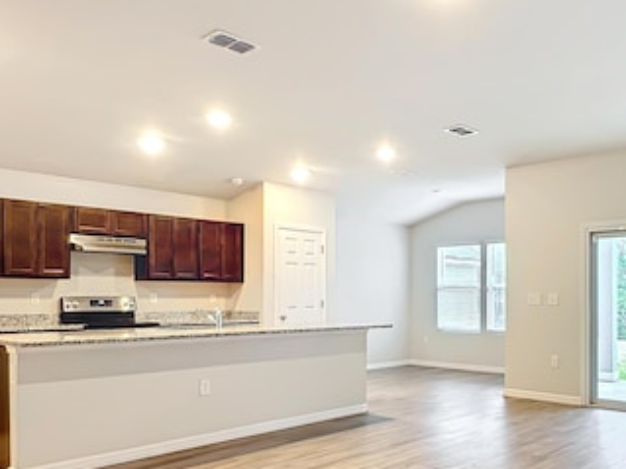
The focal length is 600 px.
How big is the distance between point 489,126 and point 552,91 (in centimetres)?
103

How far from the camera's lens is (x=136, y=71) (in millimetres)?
4811

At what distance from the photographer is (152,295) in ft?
26.0

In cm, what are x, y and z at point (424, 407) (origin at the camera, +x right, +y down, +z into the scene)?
(123, 190, 638)

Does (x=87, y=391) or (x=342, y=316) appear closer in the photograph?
(x=87, y=391)

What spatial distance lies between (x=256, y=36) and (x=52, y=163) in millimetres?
3711

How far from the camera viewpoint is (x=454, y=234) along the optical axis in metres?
10.0

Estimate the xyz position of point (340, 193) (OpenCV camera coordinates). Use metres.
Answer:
(0.44, -0.57, 8.70)

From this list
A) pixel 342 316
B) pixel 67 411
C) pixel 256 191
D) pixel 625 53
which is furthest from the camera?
pixel 342 316

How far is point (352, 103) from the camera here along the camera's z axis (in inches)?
207

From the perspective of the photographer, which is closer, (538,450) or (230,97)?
(538,450)

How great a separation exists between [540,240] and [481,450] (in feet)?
9.87

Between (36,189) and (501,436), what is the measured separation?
5496 mm

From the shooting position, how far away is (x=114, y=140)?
642 centimetres

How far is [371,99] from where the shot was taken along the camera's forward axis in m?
5.12

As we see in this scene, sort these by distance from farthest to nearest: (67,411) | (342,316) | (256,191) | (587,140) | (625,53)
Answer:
(342,316)
(256,191)
(587,140)
(67,411)
(625,53)

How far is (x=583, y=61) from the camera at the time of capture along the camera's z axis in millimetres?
3984

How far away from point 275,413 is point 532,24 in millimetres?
3866

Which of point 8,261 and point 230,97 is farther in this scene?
point 8,261

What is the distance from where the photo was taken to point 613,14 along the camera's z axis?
3.34m

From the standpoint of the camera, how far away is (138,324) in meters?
7.64

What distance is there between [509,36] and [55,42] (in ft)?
9.52

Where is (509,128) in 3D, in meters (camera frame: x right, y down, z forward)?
(1.87, -1.01, 5.59)
